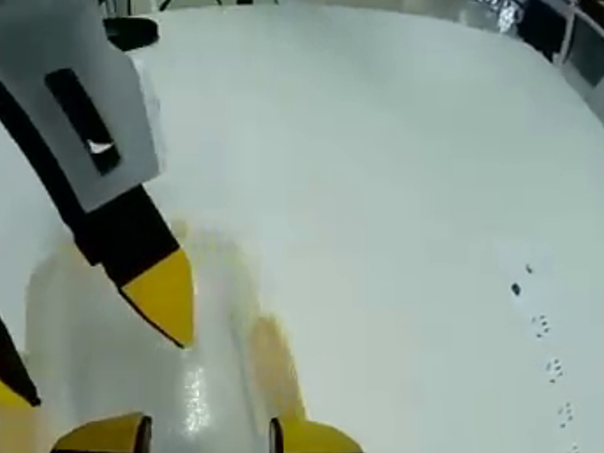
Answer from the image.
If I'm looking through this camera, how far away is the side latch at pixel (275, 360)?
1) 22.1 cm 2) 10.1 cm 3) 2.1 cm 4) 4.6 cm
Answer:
1)
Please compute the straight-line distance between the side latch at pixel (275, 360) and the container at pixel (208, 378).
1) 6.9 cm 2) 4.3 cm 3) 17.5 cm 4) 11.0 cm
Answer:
2)
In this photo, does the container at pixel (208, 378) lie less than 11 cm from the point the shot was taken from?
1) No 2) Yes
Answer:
1)
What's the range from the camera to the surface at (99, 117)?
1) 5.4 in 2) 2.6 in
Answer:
2)
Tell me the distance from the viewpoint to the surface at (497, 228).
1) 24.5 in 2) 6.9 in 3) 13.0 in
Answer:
3)
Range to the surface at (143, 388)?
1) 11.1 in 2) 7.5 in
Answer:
2)
